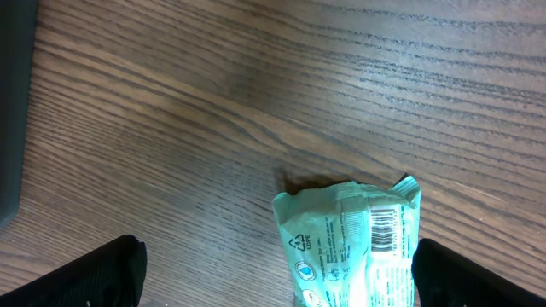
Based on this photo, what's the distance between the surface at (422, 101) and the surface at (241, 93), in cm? 10
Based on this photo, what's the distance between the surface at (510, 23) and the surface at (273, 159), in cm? 14
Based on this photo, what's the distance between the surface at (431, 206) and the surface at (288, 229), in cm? 9
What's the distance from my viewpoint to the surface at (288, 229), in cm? 16
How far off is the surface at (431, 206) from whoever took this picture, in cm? 16
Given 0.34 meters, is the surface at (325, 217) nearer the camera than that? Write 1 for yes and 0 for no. 1
